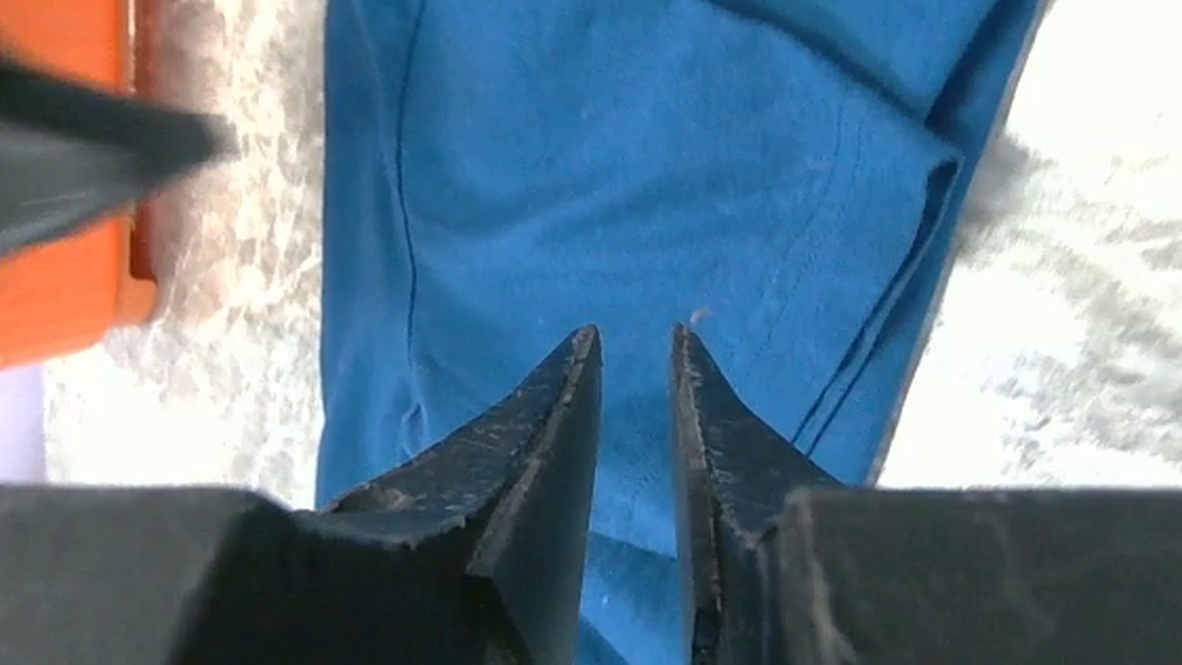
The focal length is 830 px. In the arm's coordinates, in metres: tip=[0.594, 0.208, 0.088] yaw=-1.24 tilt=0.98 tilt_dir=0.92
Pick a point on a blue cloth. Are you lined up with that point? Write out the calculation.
Blue cloth: at (680, 7)
Where the gripper would land if it went straight down: (795, 303)
Error right in the image ≈ -0.022 m
Error up in the image ≈ 0.067 m
Image right, in the arm's axes = (cos(yaw), sin(yaw)) = (cos(-1.24), sin(-1.24)) = (0.325, -0.946)
Image up, in the arm's axes = (-sin(yaw), cos(yaw)) = (0.946, 0.325)
Move = error right * image right + error up * image up = -0.022 * (0.325, -0.946) + 0.067 * (0.946, 0.325) = (0.056, 0.043) m
New position = tip + move = (0.594, 0.208) + (0.056, 0.043) = (0.650, 0.251) m
Distance to move = sqrt(0.056^2 + 0.043^2) = 0.071 m
Lined up (within 0.02 m)? 0.071 >= 0.02, so no
